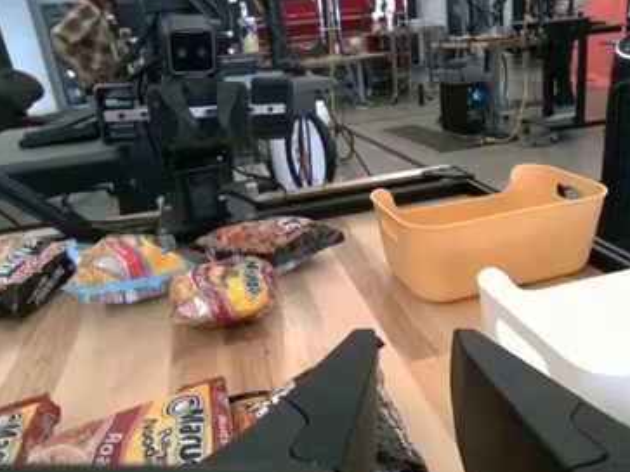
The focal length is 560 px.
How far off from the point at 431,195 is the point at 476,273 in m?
0.365

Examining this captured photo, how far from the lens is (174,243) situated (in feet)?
2.415

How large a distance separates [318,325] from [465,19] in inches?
180.43

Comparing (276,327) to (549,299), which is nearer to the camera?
(549,299)

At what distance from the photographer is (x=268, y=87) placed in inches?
23.34

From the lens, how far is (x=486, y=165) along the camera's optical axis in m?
3.489

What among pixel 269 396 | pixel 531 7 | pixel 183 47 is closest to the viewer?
pixel 269 396

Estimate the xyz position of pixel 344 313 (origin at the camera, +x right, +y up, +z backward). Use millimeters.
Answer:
(28, -71, -508)

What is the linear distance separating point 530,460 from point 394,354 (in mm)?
360

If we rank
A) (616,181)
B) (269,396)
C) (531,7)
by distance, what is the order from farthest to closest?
(531,7) → (616,181) → (269,396)

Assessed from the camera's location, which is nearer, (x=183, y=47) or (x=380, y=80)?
(x=183, y=47)

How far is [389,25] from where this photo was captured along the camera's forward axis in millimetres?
4979

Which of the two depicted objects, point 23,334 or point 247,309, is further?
point 23,334

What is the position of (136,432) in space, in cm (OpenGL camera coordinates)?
(-10.3, -11.4, -32.8)

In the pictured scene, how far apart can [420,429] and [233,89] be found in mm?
377

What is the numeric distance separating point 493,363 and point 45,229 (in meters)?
0.851

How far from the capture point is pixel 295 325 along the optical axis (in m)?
0.500

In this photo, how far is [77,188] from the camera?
1382 millimetres

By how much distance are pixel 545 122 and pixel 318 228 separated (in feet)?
13.365

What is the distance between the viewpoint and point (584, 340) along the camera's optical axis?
0.377 metres

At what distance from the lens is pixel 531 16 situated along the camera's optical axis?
4213 millimetres

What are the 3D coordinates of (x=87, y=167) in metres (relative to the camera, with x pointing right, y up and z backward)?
(-0.532, 0.160, -1.371)

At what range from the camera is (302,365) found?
446 millimetres
